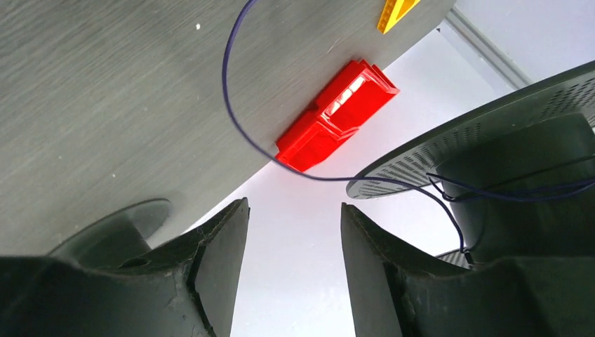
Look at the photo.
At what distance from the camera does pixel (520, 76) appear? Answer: 774 mm
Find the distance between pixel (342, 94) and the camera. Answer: 522 mm
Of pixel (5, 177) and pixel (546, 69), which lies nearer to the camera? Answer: Pixel (5, 177)
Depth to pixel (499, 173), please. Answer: 175 mm
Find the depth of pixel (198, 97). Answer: 290 mm
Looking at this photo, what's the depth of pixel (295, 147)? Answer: 592 mm
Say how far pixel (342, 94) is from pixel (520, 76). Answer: 567 mm
